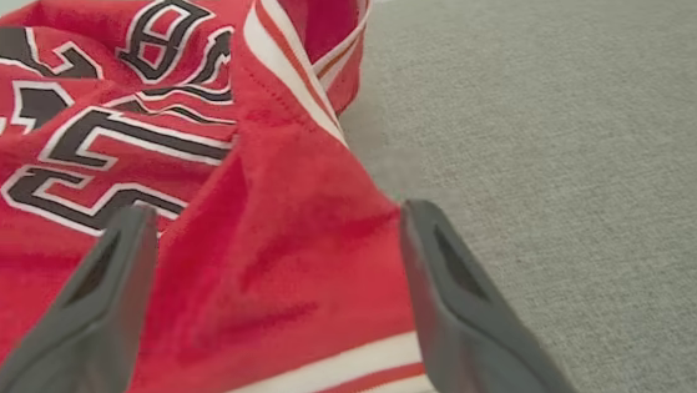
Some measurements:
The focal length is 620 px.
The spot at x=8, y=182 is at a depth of 21.7 centimetres.
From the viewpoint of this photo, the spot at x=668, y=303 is 19.6 centimetres away.
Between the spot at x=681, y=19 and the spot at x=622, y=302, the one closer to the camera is the spot at x=622, y=302.
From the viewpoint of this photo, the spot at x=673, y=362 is 18.1 centimetres away.
